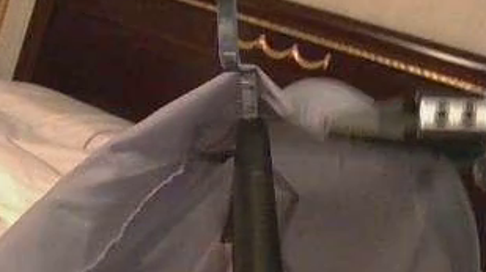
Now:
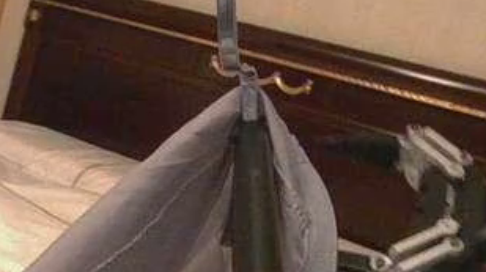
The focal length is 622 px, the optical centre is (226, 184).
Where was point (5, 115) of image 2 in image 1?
[16, 77]
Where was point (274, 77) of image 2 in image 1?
[292, 51]
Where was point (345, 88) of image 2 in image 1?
[363, 65]
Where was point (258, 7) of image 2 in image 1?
out of view
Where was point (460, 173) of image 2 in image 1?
moved
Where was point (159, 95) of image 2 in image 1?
[173, 63]
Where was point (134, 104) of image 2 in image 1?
[147, 72]
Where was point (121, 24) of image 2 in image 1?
out of view
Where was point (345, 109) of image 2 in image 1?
[362, 86]
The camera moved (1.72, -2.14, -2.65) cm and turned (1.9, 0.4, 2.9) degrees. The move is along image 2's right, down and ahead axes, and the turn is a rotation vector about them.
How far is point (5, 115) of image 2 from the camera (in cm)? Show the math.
In image 1: (16, 77)
Lens distortion: small
Without the rotation = (16, 77) rotated by (-1.9, -0.4, -2.9) degrees = (8, 109)
Disparity in y = 109 - 115 = -6 px, too small to triangulate
Depth by eye ~ 232.5 cm
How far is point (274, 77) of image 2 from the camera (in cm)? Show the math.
In image 1: (292, 51)
Lens distortion: small
Without the rotation = (292, 51) rotated by (-1.9, -0.4, -2.9) degrees = (281, 69)
Disparity in y = 69 - 77 = -8 px, too small to triangulate
Depth by eye ~ 189.5 cm
